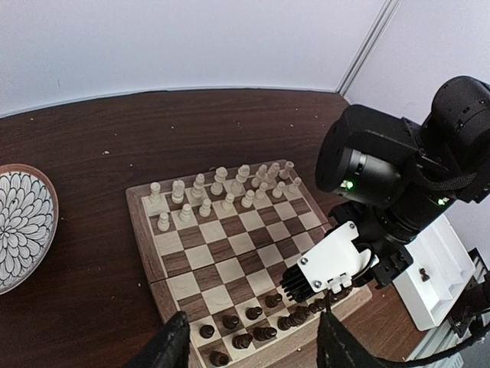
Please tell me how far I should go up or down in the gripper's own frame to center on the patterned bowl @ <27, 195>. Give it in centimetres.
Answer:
3.6 cm down
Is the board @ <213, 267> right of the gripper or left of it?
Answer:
left
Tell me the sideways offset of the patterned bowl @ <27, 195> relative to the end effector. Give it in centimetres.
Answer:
33.7 cm left
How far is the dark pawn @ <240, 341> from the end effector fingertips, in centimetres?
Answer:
19.3 cm
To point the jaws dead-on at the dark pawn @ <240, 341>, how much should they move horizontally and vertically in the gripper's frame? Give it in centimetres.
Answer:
1.4 cm left, 16.6 cm down
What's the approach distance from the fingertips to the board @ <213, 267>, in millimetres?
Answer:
179 mm
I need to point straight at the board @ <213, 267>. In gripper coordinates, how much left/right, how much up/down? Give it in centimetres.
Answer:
5.1 cm left, 12.7 cm down
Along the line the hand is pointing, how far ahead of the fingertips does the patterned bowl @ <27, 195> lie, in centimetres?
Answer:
19.1 cm
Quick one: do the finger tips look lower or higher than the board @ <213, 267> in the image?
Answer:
lower
